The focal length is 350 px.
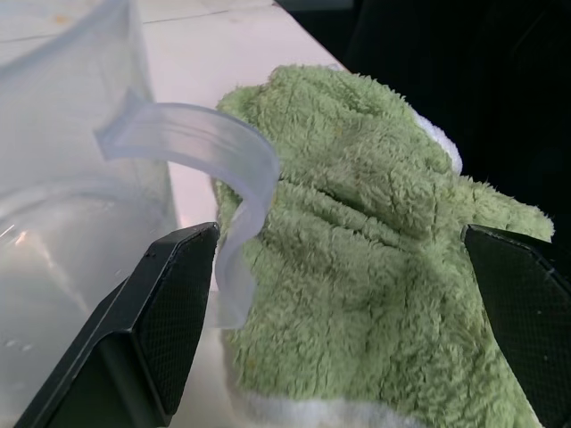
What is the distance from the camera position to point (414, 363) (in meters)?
0.10

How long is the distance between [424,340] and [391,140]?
7.2cm

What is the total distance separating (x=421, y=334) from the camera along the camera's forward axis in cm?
10.0

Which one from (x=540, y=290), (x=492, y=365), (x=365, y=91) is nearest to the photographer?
(x=540, y=290)

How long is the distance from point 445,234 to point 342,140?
0.187 feet

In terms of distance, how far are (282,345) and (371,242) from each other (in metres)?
0.04

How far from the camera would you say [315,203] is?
125 millimetres

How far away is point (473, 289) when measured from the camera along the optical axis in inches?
4.11

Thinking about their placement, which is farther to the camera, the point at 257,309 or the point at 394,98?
the point at 394,98

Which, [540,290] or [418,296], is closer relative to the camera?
[540,290]

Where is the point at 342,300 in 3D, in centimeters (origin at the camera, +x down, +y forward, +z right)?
(2.7, 11.0, 1.9)

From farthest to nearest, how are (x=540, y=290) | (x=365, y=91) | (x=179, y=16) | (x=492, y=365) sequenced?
(x=179, y=16)
(x=365, y=91)
(x=492, y=365)
(x=540, y=290)

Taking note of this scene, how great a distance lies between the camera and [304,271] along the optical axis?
0.12 metres

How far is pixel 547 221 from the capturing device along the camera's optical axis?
0.400 ft

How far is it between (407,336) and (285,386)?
0.125ft

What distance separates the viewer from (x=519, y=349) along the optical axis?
7.5 cm

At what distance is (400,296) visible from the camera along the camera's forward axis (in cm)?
10.7

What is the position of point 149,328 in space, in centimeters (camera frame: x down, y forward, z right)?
(2.0, 6.0, -2.3)

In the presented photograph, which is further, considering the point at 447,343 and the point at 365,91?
the point at 365,91

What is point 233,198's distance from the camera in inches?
5.36

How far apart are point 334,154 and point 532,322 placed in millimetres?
89

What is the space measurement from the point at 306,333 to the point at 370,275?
1.05 inches

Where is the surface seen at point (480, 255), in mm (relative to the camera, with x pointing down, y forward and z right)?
(11, 91, 52)
